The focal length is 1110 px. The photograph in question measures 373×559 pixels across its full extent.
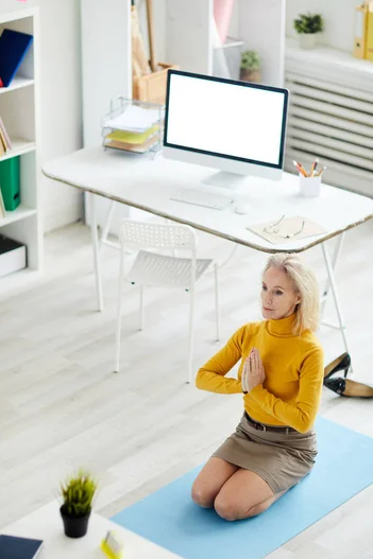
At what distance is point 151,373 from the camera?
4.67 m

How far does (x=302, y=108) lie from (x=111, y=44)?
1.59 metres

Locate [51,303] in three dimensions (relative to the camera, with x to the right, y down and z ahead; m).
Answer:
(-0.64, 0.12, 5.27)

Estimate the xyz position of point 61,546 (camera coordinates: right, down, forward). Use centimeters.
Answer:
(-30, 64, 267)

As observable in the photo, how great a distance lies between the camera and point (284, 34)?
21.1 feet

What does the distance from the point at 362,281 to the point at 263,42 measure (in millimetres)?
1735

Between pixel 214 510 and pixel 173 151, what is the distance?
177 centimetres

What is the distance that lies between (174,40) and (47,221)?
3.92 ft

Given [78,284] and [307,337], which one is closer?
[307,337]

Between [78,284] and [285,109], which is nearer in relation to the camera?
[285,109]

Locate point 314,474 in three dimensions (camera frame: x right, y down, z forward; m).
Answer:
(0.46, 0.71, 4.02)

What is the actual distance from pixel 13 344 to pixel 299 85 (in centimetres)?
271

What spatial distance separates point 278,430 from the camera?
3.84 m

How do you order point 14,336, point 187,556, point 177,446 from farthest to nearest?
point 14,336
point 177,446
point 187,556

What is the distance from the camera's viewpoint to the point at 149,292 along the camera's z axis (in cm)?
538

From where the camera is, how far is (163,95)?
5826mm

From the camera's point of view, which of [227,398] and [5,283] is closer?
[227,398]

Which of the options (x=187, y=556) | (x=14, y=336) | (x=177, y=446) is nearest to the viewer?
(x=187, y=556)

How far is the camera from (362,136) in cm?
651

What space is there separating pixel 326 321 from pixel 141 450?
126 cm

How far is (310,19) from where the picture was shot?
665 cm

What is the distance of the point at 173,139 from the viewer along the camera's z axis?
492cm

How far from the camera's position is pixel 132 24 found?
5.61 metres
